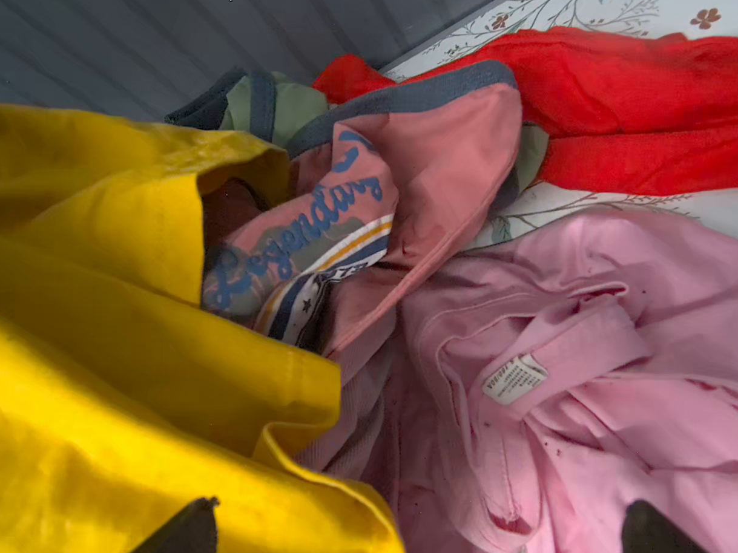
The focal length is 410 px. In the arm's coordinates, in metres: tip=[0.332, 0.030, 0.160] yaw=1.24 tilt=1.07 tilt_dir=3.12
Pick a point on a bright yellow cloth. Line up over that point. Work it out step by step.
Bright yellow cloth: pixel (39, 413)
Going straight down, the gripper lands at: (548, 529)
Gap right in the image ~ -0.125 m
Gap up in the image ~ 0.032 m
Image right, in the arm's axes = (cos(yaw), sin(yaw)) = (cos(1.24), sin(1.24)) = (0.325, 0.946)
Image up, in the arm's axes = (-sin(yaw), cos(yaw)) = (-0.946, 0.325)
Move = gap right * image right + gap up * image up = -0.125 * (0.325, 0.946) + 0.032 * (-0.946, 0.325) = (-0.071, -0.108) m
Goal = tip + move = (0.332, 0.030) + (-0.071, -0.108) = (0.261, -0.078) m
Length of the move = sqrt((-0.071)**2 + (-0.108)**2) = 0.129 m
Lined up to begin with (within 0.02 m)? 0.129 >= 0.02, so no
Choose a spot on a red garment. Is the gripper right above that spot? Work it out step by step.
Red garment: pixel (669, 115)
Going straight down, the gripper lands at: (548, 529)
Gap right in the image ~ 0.105 m
Gap up in the image ~ 0.191 m
Image right, in the arm's axes = (cos(yaw), sin(yaw)) = (cos(1.24), sin(1.24)) = (0.325, 0.946)
Image up, in the arm's axes = (-sin(yaw), cos(yaw)) = (-0.946, 0.325)
Move = gap right * image right + gap up * image up = 0.105 * (0.325, 0.946) + 0.191 * (-0.946, 0.325) = (-0.147, 0.161) m
Goal = tip + move = (0.332, 0.030) + (-0.147, 0.161) = (0.185, 0.191) m
Length of the move = sqrt((-0.147)**2 + 0.161**2) = 0.218 m
Lined up (within 0.02 m)? 0.218 >= 0.02, so no
